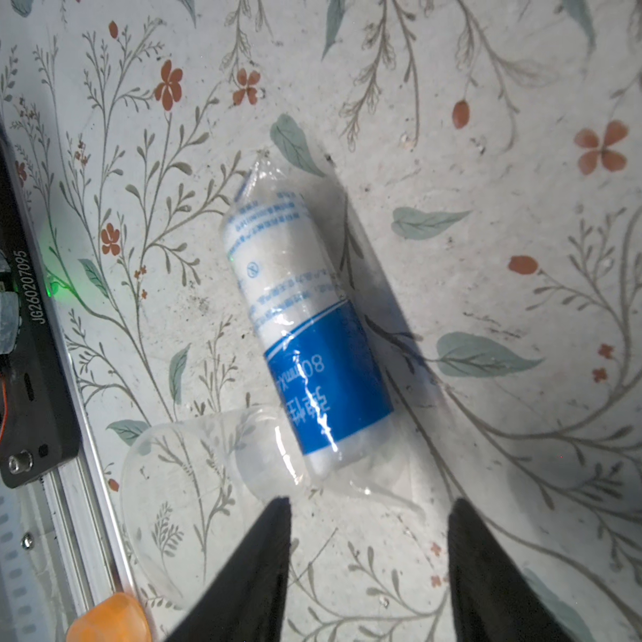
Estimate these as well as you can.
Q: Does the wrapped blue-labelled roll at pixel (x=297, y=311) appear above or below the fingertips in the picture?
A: above
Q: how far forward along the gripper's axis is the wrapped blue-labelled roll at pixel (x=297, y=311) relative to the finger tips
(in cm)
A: approx. 3.7 centimetres
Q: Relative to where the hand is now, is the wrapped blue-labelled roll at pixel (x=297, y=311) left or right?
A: left
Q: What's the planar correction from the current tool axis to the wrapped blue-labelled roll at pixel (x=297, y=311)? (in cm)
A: left by 2.1 centimetres; up by 3.8 centimetres
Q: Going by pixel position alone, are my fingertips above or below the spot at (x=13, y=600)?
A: above
